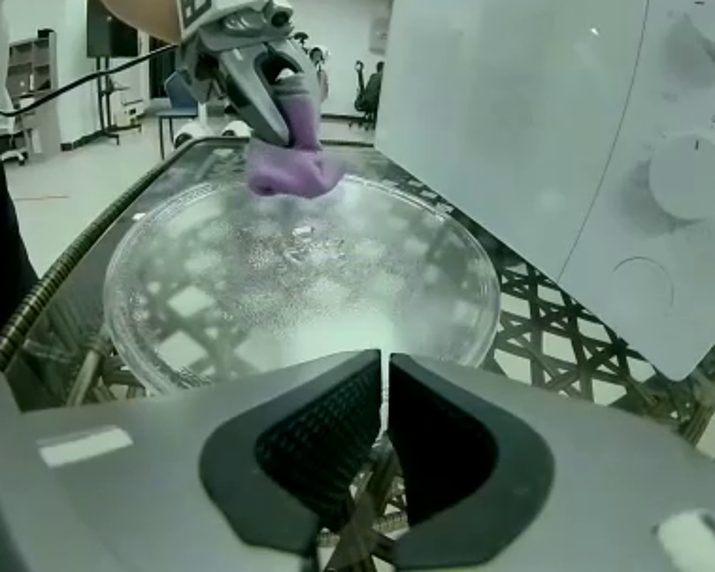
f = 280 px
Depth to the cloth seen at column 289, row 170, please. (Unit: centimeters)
The cloth seen at column 289, row 170 lies at roughly 23.3 centimeters from the camera.
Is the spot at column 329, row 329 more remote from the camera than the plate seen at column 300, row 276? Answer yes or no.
No
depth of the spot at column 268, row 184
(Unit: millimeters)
Relative to the camera, the spot at column 268, row 184 sits at a depth of 238 millimeters.
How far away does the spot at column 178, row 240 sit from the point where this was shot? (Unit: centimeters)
The camera is separated from the spot at column 178, row 240 by 19.6 centimeters.
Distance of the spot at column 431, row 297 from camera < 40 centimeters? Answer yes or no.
Yes
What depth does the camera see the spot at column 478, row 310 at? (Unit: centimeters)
In camera coordinates, the spot at column 478, row 310 has a depth of 17.7 centimeters.
